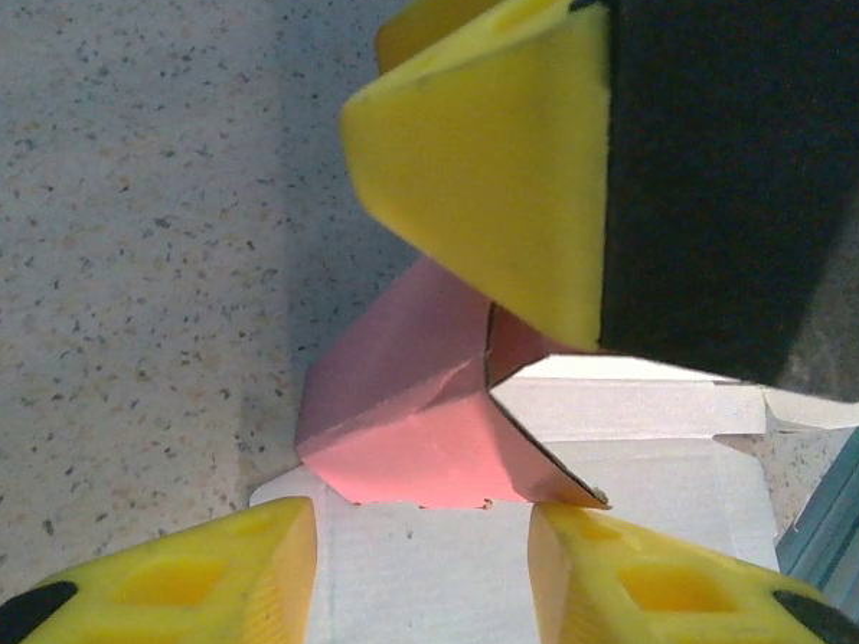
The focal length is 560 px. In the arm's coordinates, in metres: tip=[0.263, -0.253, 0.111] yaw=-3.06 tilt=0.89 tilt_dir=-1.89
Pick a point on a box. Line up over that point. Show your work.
Box: at (399, 412)
Going straight down, the gripper lands at: (286, 521)
Error right in the image ~ -0.001 m
Error up in the image ~ 0.020 m
Image right, in the arm's axes = (cos(yaw), sin(yaw)) = (cos(-3.06), sin(-3.06)) = (-0.997, -0.082)
Image up, in the arm's axes = (-sin(yaw), cos(yaw)) = (0.082, -0.997)
Move = error right * image right + error up * image up = -0.001 * (-0.997, -0.082) + 0.020 * (0.082, -0.997) = (0.003, -0.020) m
Goal = tip + move = (0.263, -0.253) + (0.003, -0.020) = (0.266, -0.273) m
Length of the move = sqrt(0.003**2 + (-0.020)**2) = 0.02022 m
Lined up before moving (within 0.02 m)? 0.02022 >= 0.02, so no
